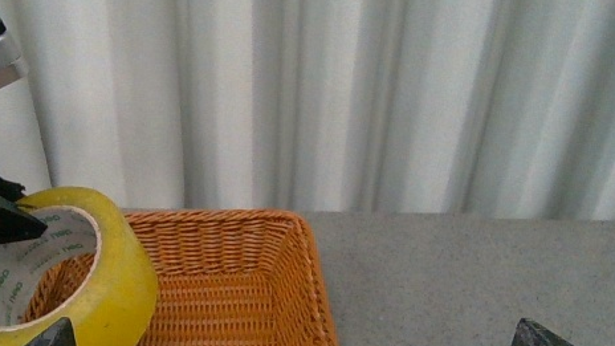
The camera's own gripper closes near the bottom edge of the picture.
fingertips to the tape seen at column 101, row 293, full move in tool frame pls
Left: 3.2 inches, then down: 4.0 inches, then forward: 5.4 inches
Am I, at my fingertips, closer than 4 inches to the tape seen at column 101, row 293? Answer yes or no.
No
